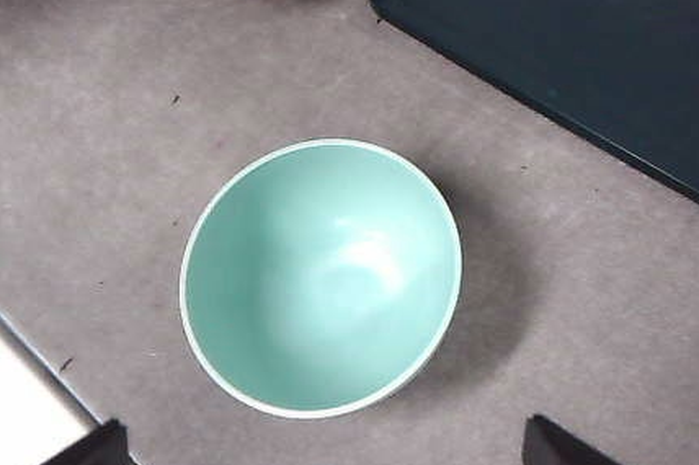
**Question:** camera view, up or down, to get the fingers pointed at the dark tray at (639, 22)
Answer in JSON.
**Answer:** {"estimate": "up"}

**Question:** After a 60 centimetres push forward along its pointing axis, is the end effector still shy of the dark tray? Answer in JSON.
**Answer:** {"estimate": false}

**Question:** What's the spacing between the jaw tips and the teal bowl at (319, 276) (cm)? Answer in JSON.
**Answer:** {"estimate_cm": 22.9}

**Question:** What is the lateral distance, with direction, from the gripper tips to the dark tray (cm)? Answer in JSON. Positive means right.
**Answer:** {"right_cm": 15.1}

